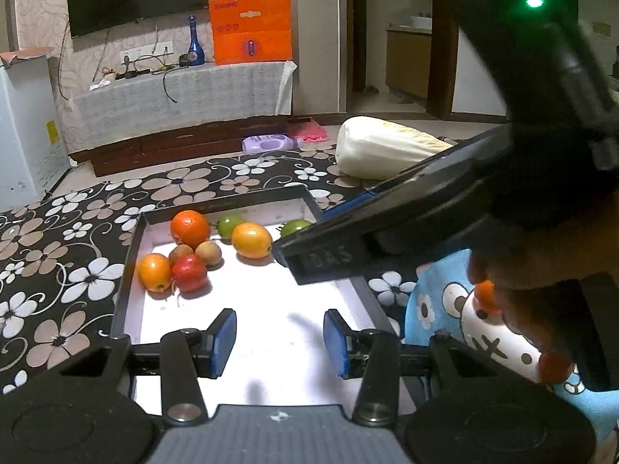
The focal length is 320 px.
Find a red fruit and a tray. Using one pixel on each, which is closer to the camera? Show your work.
Red fruit: pixel (189, 273), depth ≈ 26.0 cm
Tray: pixel (280, 361), depth ≈ 21.7 cm
Comparison: 21.7 < 26.0
Answer: tray
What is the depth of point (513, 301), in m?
0.114
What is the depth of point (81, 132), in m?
1.496
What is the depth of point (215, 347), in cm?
10.2
